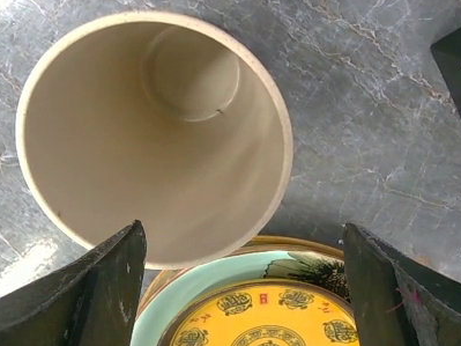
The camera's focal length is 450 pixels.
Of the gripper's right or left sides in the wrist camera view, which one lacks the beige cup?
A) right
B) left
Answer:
A
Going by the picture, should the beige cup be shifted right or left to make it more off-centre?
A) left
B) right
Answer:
A
